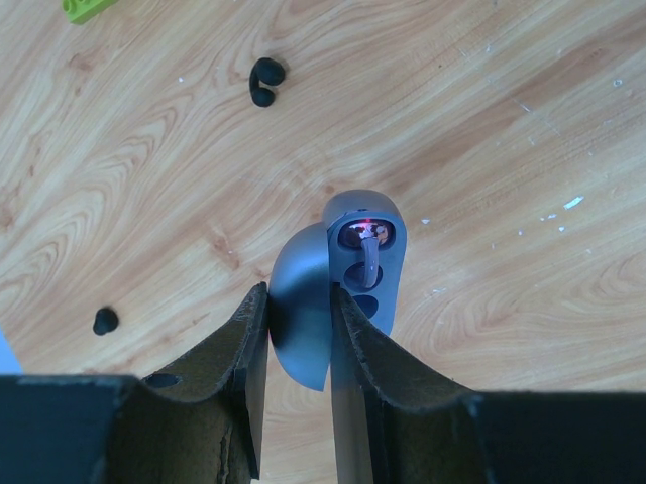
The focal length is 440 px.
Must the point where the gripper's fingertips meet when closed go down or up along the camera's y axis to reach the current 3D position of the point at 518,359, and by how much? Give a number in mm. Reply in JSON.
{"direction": "down", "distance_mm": 44}

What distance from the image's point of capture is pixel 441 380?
77 millimetres

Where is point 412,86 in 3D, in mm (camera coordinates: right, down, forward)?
(46, -81, 229)

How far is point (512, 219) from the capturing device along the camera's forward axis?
0.223 m

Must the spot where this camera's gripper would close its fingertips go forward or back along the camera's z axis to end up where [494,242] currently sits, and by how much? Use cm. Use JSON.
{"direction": "forward", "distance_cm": 8.0}

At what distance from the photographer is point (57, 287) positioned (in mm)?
393

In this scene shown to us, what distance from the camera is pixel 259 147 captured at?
10.77 inches

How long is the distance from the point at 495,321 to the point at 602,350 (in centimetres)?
5.0

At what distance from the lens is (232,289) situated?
30.7cm

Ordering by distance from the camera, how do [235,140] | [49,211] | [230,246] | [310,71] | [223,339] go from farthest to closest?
[49,211], [230,246], [235,140], [310,71], [223,339]

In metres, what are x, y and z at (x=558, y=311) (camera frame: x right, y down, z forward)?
(0.119, 0.035, 0.223)

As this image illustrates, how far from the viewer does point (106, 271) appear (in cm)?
36.0

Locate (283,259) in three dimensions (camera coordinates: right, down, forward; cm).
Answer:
(-1.2, 0.5, 13.0)

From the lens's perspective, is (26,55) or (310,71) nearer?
(310,71)

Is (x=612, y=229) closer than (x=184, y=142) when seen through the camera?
Yes

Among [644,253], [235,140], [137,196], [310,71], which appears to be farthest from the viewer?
[137,196]

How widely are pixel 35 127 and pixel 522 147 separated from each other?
1.218 ft

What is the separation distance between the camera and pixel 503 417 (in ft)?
0.111

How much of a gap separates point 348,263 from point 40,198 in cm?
35.0

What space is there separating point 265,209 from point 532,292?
0.161m

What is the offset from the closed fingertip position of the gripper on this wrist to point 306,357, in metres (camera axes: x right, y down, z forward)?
(0.002, 0.017, -0.014)

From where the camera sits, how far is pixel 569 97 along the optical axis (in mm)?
202

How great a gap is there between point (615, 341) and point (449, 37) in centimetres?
16.9

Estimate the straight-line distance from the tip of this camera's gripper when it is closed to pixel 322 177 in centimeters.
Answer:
12.5

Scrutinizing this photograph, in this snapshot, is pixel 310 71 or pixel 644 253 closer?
pixel 644 253

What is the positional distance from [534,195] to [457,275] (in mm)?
56

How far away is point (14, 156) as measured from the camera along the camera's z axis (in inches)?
14.83
